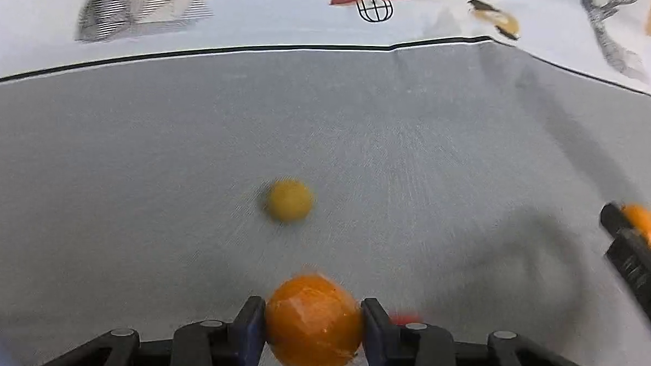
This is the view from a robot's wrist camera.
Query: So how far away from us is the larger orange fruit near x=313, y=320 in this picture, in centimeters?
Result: About 12.1 centimeters
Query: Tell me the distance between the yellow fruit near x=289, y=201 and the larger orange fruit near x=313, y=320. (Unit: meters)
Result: About 0.127 meters
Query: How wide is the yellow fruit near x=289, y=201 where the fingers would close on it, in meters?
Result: About 0.029 meters
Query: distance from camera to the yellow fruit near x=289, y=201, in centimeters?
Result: About 24.2 centimeters
